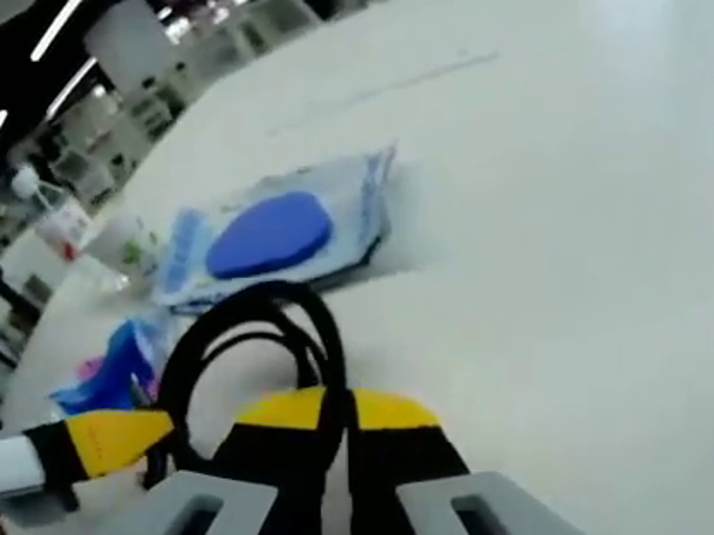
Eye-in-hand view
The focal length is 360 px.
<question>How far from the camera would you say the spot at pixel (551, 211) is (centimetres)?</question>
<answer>18.1 cm.</answer>
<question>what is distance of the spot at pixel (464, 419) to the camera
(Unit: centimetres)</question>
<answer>14.0 cm.</answer>
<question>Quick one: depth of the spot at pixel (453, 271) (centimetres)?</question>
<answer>18.9 cm.</answer>
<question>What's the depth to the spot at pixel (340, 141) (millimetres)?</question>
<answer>334 mm.</answer>
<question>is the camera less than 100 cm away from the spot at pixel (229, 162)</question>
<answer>Yes.</answer>
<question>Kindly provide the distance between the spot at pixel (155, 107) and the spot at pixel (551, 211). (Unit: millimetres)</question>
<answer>3960 mm.</answer>
